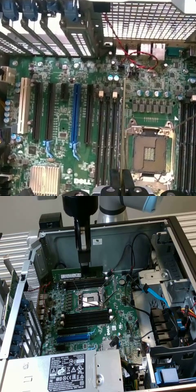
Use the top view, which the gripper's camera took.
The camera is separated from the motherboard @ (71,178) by 11.5 in.
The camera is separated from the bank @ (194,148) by 10.8 in.
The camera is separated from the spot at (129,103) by 11.5 in.
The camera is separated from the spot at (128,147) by 11.3 in.
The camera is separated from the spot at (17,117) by 12.0 in.
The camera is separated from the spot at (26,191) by 9.8 in.
